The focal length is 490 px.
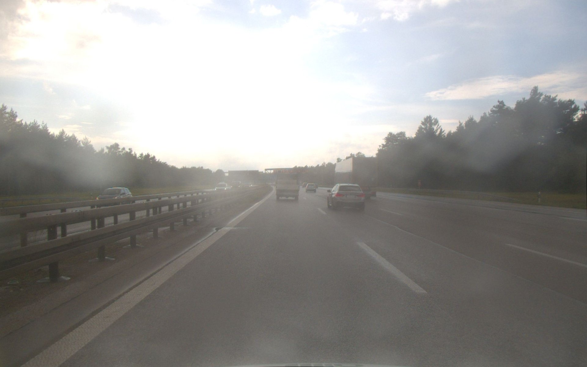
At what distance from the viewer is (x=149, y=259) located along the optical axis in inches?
395

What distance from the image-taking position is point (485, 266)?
361 inches

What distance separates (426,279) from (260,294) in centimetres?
268

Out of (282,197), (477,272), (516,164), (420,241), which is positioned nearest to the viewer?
(477,272)

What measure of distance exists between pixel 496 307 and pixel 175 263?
18.9 ft

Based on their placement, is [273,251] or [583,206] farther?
[583,206]

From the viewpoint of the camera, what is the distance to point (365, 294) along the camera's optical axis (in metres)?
6.95

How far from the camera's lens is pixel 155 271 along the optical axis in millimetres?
8250

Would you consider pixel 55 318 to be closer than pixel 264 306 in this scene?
Yes

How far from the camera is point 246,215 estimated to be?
23.1 metres

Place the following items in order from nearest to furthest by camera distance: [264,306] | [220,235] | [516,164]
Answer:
[264,306] < [220,235] < [516,164]

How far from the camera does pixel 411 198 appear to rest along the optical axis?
4782 cm

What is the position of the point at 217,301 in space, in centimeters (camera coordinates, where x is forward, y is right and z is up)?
(642, -105, -150)

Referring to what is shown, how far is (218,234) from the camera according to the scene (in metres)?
14.7

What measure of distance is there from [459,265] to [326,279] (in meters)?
3.01

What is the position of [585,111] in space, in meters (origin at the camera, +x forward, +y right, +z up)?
(58.49, 33.97, 7.79)

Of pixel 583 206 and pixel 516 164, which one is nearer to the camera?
pixel 583 206

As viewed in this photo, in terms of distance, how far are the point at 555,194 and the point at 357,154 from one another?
67.1 ft

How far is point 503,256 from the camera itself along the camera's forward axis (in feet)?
34.6

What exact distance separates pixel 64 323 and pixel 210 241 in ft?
24.2

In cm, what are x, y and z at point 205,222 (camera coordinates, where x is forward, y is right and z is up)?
(1878, -351, -154)

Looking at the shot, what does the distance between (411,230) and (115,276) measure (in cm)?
1067

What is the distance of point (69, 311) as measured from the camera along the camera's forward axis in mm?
5846
